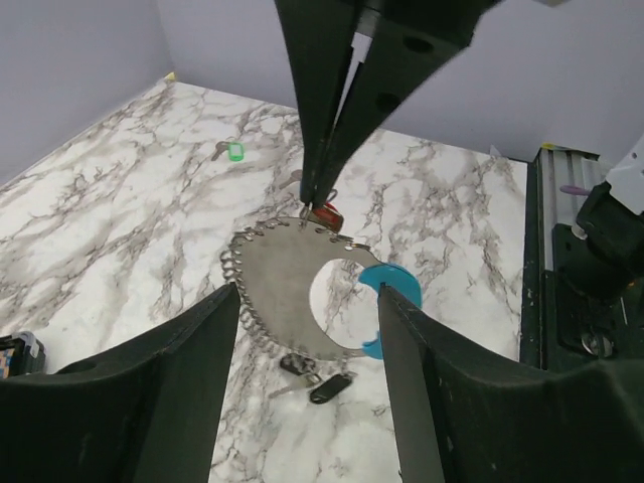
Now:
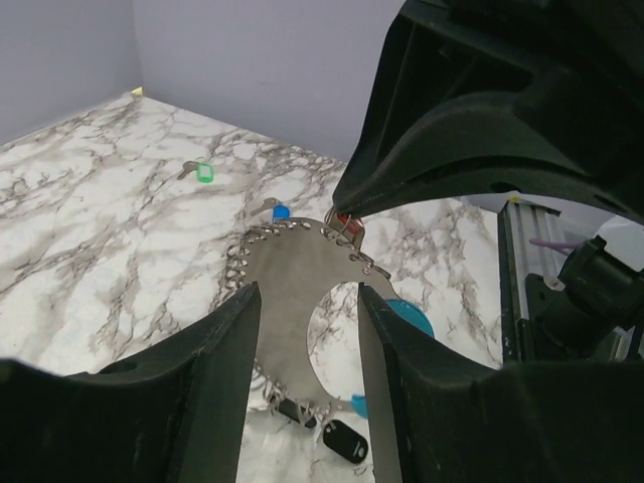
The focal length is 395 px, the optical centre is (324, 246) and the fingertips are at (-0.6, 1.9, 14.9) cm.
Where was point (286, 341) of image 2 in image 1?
[291, 314]
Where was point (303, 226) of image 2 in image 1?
[282, 224]
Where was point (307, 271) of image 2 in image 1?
[296, 258]
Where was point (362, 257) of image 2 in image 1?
[341, 238]
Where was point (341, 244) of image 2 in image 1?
[320, 231]
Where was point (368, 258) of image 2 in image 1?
[348, 238]
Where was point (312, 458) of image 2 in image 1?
[336, 404]
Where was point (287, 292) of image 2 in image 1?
[282, 277]
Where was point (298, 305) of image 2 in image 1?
[294, 285]
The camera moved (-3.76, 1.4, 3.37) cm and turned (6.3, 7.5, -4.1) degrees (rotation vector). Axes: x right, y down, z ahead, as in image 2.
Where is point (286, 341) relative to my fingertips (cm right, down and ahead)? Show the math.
In image 1: (291, 314)
Lens distortion: small
Corrected for the turn = (291, 314) rotated by (-6.3, -7.5, 4.1) degrees = (230, 357)
Disparity in x = 230 − 286 = -56 px
Pixels from centre = 230 − 324 = -94 px
Depth = (focal length × move right − pixels from centre × move ahead) ÷ disparity = (395 × (-3.76) − (-94) × 3.37) ÷ (-56) = (-1485.2 − (-316.78)) ÷ (-56) = -1168.42 ÷ (-56) = 20.9 cm
Right of the camera = (x − centre x) × depth ÷ focal length = (286 − 324) × 20.9 ÷ 395 = -2.0 cm
Down from the camera = (y − centre y) × depth ÷ focal length = (341 − 246) × 20.9 ÷ 395 = 5.0 cm
Offset = (right, down, depth) − fingertips = (-2.0, 5.0, 20.9) − (-0.6, 1.9, 14.9) = (-1.4, 3.1, 6.0) cm
Between the fingers? no
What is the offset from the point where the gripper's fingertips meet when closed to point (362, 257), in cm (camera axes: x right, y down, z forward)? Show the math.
In image 1: (341, 238)
Lens distortion: small
Corrected for the turn = (341, 238) rotated by (-6.3, -7.5, 4.1) degrees = (288, 281)
Disparity in x = 288 − 362 = -74 px
Pixels from centre = 288 − 324 = -36 px
Depth = (focal length × move right − pixels from centre × move ahead) ÷ disparity = (395 × (-3.76) − (-36) × 3.37) ÷ (-74) = (-1485.2 − (-121.32)) ÷ (-74) = -1363.88 ÷ (-74) = 18.4 cm
Right of the camera = (x − centre x) × depth ÷ focal length = (362 − 324) × 18.4 ÷ 395 = 1.8 cm
Down from the camera = (y − centre y) × depth ÷ focal length = (257 − 246) × 18.4 ÷ 395 = 0.5 cm
Offset = (right, down, depth) − fingertips = (1.8, 0.5, 18.4) − (-0.6, 1.9, 14.9) = (2.4, -1.4, 3.5) cm
Between the fingers? no
